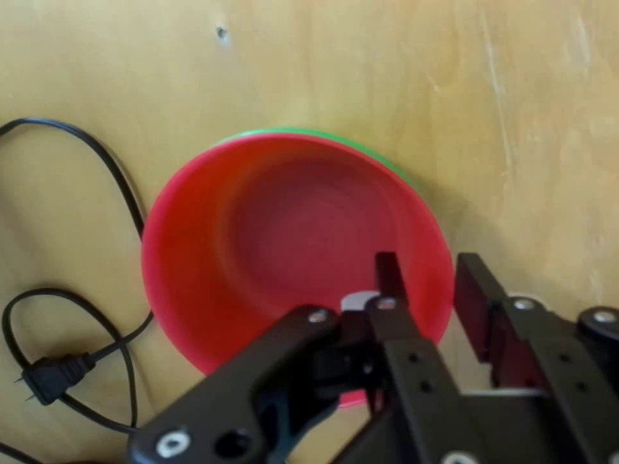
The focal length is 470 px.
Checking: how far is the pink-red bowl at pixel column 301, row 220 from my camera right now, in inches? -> 8.6 in.
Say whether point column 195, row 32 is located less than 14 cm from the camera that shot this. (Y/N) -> N.
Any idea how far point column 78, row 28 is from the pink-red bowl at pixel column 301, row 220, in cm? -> 12.6 cm.
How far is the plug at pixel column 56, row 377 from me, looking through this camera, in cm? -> 27.3 cm.
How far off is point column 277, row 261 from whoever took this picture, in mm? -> 230 mm.
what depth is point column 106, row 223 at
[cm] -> 24.6 cm.
